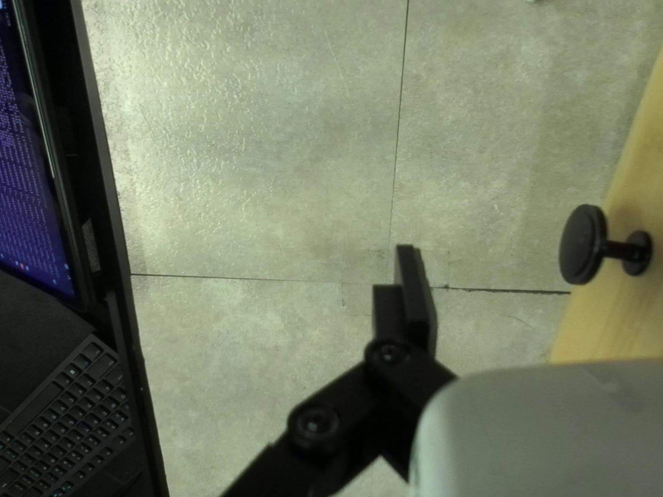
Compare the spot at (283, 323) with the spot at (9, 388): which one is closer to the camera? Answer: spot at (283, 323)
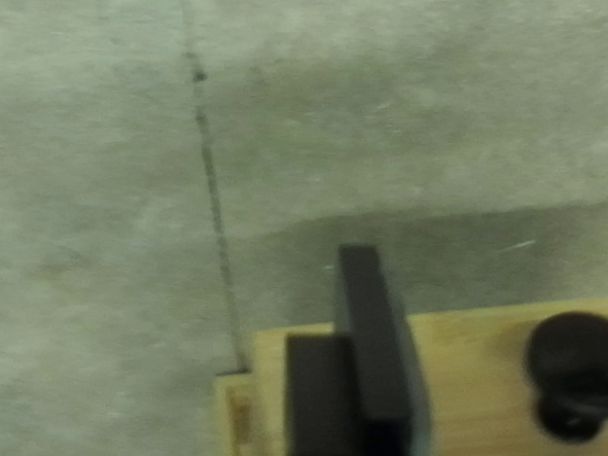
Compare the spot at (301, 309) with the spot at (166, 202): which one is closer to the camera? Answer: spot at (166, 202)
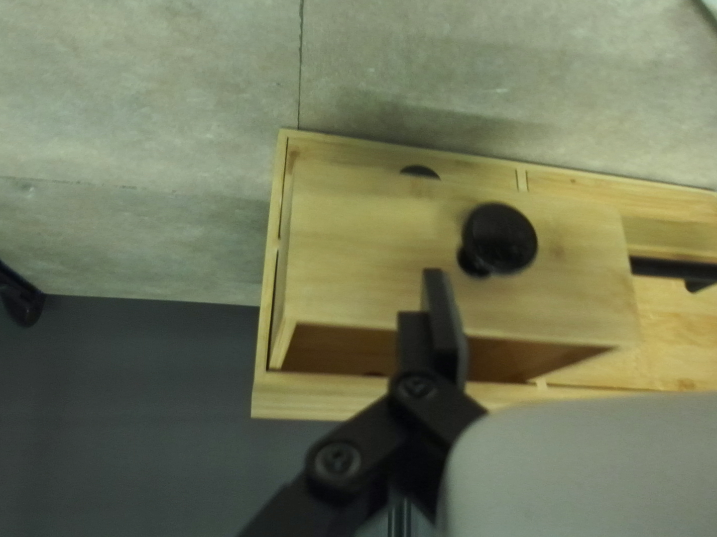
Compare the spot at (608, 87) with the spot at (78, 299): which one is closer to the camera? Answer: spot at (608, 87)
